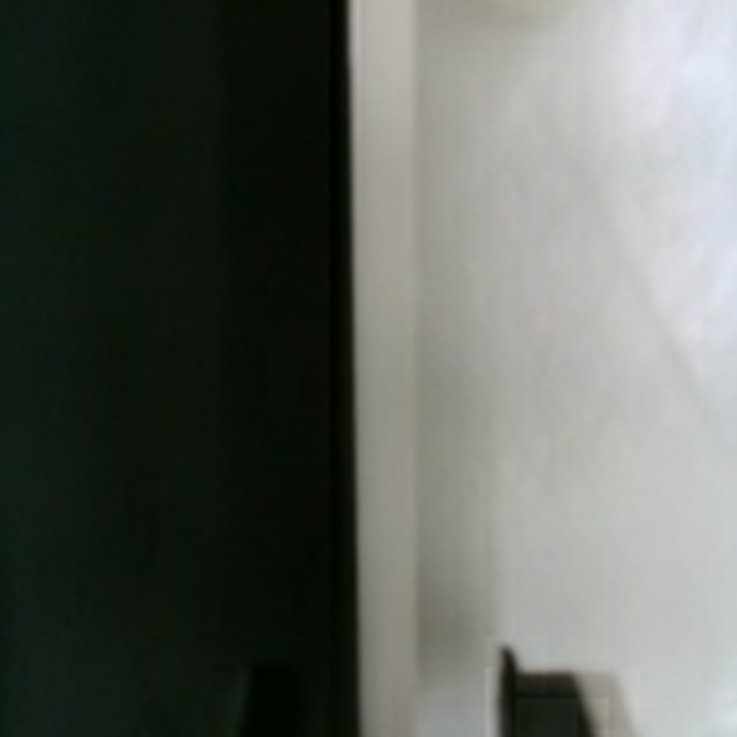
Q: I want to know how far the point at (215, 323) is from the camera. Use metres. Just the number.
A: 0.104
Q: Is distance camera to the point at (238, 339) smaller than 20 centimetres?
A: Yes.
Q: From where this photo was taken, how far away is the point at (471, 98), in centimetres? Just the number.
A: 10.1
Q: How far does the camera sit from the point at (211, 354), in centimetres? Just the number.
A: 10.5
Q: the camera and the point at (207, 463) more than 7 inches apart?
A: No.
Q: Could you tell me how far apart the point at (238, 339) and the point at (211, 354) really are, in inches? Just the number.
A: 0.2
